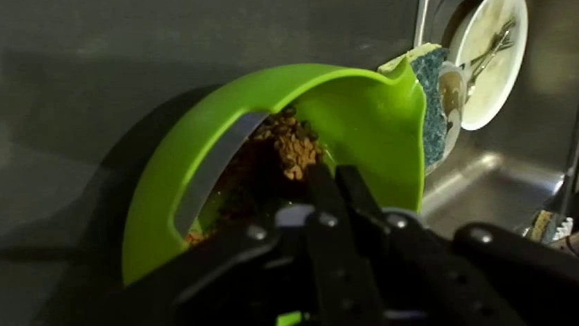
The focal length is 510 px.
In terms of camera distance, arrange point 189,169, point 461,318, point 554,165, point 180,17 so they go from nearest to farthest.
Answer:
1. point 461,318
2. point 189,169
3. point 180,17
4. point 554,165

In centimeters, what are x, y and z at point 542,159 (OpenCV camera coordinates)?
(44.1, -0.7, 94.2)

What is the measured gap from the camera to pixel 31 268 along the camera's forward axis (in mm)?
246

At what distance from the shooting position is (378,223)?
0.13 m

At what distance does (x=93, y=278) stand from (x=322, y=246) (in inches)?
7.91

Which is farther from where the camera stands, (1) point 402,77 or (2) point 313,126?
(2) point 313,126

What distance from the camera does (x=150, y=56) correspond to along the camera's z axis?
257 mm

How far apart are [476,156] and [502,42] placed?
0.22m

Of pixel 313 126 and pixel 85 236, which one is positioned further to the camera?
pixel 313 126

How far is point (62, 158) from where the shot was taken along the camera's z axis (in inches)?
9.43

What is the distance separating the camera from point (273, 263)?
0.12m

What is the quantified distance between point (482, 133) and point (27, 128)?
0.86 meters

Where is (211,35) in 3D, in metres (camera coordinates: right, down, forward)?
(-0.044, -0.071, 0.281)

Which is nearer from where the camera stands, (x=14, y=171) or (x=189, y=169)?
(x=189, y=169)

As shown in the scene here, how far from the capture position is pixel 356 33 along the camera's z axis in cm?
37.5

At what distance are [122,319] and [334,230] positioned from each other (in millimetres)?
56

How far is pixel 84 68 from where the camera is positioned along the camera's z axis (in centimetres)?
23.3

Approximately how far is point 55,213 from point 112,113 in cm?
5.8

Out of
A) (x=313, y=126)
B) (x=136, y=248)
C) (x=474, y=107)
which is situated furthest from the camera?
(x=474, y=107)

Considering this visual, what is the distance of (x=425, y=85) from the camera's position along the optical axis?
1.407 ft

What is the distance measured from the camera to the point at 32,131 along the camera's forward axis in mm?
225

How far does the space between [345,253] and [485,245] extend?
0.03 meters

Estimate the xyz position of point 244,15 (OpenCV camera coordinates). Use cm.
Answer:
(-2.6, -8.6, 29.3)
